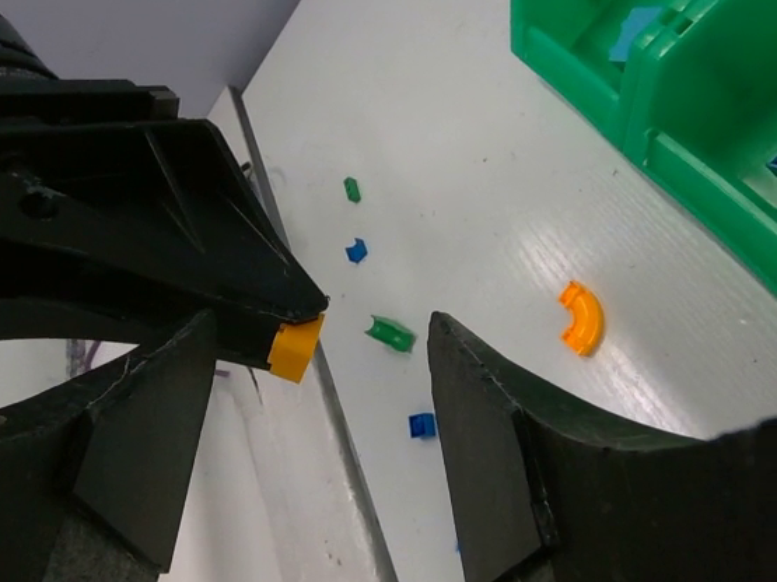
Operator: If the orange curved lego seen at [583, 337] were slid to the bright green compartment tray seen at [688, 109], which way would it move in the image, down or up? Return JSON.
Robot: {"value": "up"}
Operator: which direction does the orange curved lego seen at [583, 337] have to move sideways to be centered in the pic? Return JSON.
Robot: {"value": "left"}
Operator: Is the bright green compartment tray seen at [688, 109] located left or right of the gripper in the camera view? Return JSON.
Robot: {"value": "right"}
